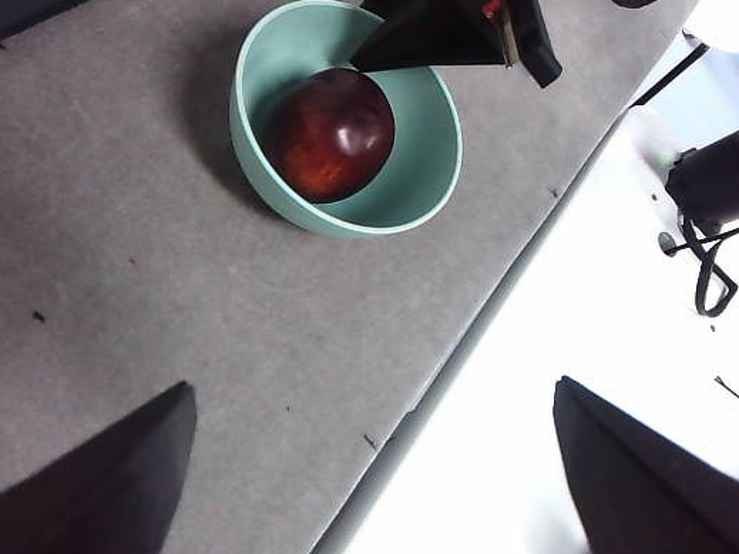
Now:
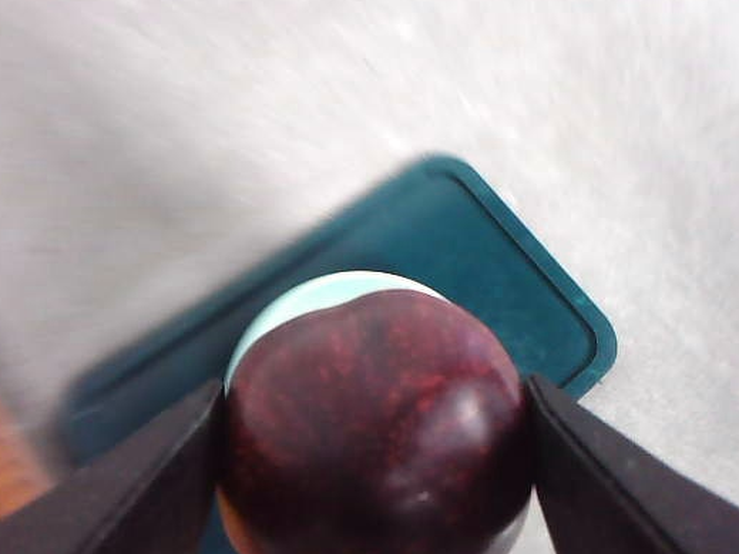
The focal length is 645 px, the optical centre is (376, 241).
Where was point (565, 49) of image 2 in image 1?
out of view
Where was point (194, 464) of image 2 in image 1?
on the gripper
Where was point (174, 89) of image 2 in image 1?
out of view
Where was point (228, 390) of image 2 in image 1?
on the gripper
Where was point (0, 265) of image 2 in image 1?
out of view
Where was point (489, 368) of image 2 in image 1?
moved
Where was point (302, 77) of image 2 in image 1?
out of view
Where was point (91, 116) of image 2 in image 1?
out of view
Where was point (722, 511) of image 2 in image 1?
on the gripper
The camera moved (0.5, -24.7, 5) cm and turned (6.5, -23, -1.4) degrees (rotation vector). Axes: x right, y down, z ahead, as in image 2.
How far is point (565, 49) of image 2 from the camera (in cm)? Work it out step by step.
In image 1: out of view, so can't triangulate
Estimated depth ~ 45.2 cm
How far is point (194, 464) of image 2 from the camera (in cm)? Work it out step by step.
In image 1: it moves with the camera, so can't triangulate
Estimated depth ~ 10.5 cm
